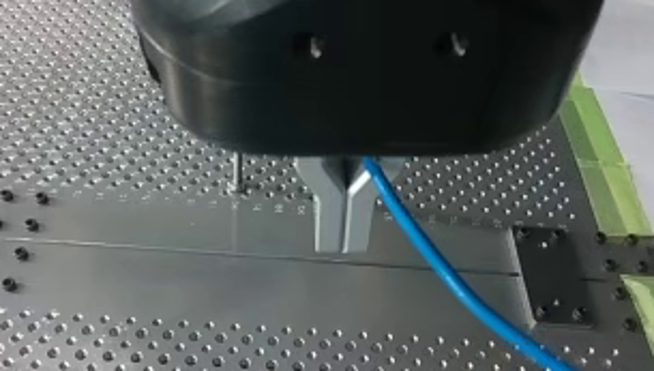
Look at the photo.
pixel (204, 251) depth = 54.2 cm
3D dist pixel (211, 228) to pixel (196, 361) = 12.5 cm
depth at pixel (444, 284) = 55.2 cm
